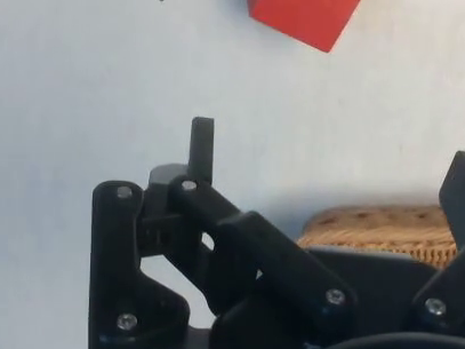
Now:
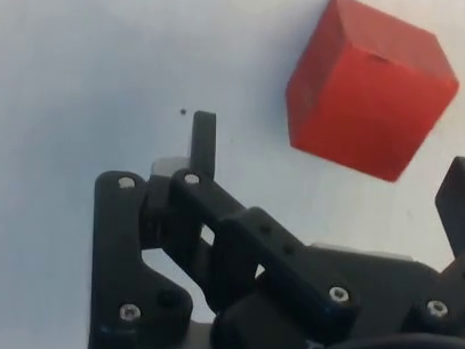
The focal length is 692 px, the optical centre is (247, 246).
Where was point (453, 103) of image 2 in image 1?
[374, 3]
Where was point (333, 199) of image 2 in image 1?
[279, 86]
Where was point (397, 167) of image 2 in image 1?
[330, 38]
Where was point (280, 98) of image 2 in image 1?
out of view
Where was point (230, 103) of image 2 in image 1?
out of view
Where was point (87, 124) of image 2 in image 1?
[80, 7]
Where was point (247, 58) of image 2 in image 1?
out of view
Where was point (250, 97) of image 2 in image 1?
out of view
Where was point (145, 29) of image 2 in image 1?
out of view
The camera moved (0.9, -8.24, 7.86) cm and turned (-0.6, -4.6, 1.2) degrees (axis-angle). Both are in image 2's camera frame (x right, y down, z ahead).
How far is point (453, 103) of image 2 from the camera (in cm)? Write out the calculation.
Match in image 1: (374, 3)
Lens distortion: small
Corrected for the turn = (374, 3) rotated by (0.6, 4.6, -1.2) degrees = (428, -13)
Shift in y = -13 - 103 = -116 px
Pixels from centre = -13 - 246 = -259 px
Depth = (focal length * move down - pixels from centre * move ahead) / shift = (692 * (-8.24) - (-259) * 7.86) / (-116) = (-5702.08 - (-2035.74)) / (-116) = -3666.34 / (-116) = 31.6 cm
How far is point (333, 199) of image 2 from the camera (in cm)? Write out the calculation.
Match in image 1: (279, 86)
Lens distortion: small
Corrected for the turn = (279, 86) rotated by (0.6, 4.6, -1.2) degrees = (332, 76)
Shift in y = 76 - 199 = -123 px
Pixels from centre = 76 - 246 = -170 px
Depth = (focal length * move down - pixels from centre * move ahead) / shift = (692 * (-8.24) - (-170) * 7.86) / (-123) = (-5702.08 - (-1336.2)) / (-123) = -4365.88 / (-123) = 35.5 cm
